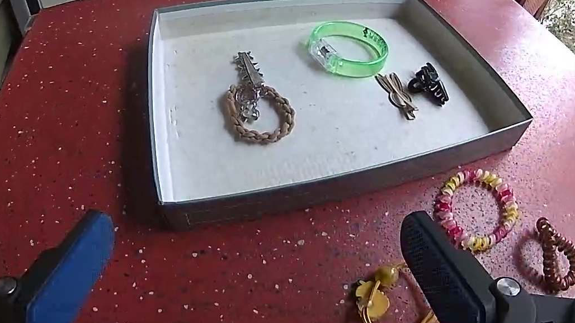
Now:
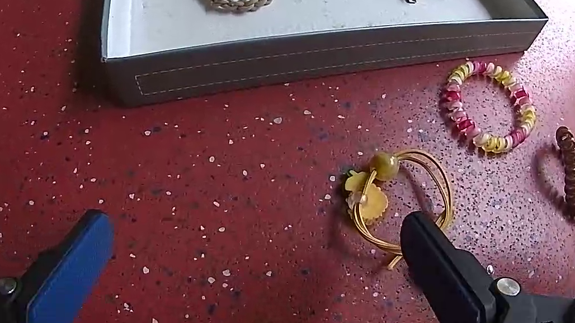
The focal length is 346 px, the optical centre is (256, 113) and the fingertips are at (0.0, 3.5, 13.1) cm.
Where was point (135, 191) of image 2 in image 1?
[188, 303]
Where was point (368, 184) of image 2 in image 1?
[374, 291]
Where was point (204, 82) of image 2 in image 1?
[240, 214]
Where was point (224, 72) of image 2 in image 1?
[256, 206]
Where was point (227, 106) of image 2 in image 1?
[259, 231]
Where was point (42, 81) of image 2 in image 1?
[92, 200]
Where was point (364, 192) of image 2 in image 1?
[371, 297]
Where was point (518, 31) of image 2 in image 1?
[506, 135]
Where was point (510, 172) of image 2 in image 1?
[494, 263]
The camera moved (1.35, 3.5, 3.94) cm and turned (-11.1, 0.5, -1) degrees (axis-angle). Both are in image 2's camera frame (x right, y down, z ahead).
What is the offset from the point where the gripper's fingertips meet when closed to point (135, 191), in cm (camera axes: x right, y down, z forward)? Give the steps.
Same point in image 1: (188, 303)
Lens distortion: noticeable, but triangulation still works here
With the camera's turn undone = (188, 303) rotated by (11.1, -0.5, 1) degrees = (188, 222)
Parallax in x = 188 - 135 = 53 px
Pixels from centre = 188 - 256 = -68 px
Depth = (focal length * move right - pixels from centre * move ahead) / parallax = (346 * 1.35 - (-68) * 3.94) / 53 = (467.1 - (-267.92)) / 53 = 735.02 / 53 = 13.9 cm
Right of the camera: about -5.2 cm
Down from the camera: about 3.4 cm
From the fingertips = (right, down, depth) - fingertips = (-5.2, 3.4, 13.9) - (0.0, 3.5, 13.1) = (-5.2, -0.1, 0.8) cm
Between the fingers? no
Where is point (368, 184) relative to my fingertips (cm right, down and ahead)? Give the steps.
Same point in image 1: (374, 291)
Lens distortion: too large to triangulate
Depth by eye: about 14.0 cm
Right of the camera: about 4.8 cm
Down from the camera: about 3.0 cm
From the fingertips = (right, down, depth) - fingertips = (4.8, 3.0, 14.0) - (0.0, 3.5, 13.1) = (4.8, -0.5, 0.9) cm
Between the fingers? maybe
